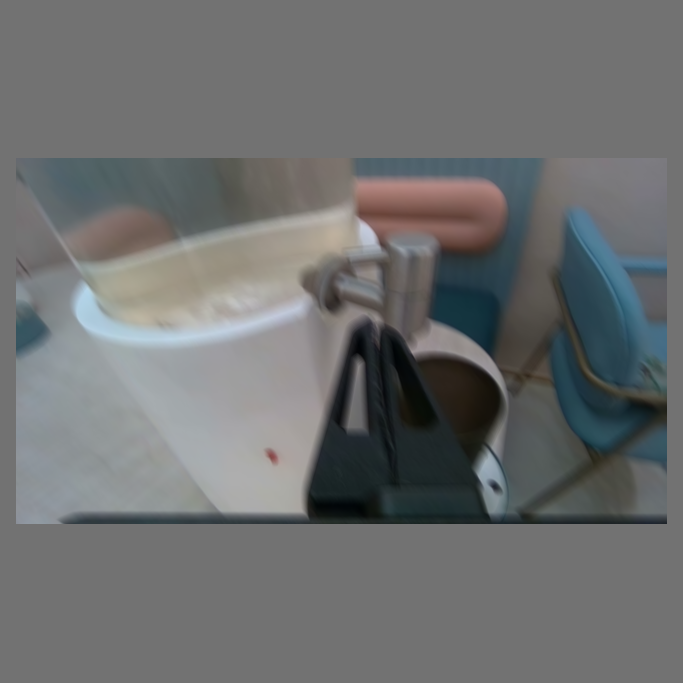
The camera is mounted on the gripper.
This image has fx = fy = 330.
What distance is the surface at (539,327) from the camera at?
1174 mm
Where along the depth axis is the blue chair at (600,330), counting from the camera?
613 mm
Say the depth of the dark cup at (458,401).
276 mm
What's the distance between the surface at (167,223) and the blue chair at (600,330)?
725 mm
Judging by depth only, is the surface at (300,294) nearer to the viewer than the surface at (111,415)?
yes
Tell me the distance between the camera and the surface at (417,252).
172 mm
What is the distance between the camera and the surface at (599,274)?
583 mm
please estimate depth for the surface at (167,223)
177 mm
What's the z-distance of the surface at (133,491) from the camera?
398 mm
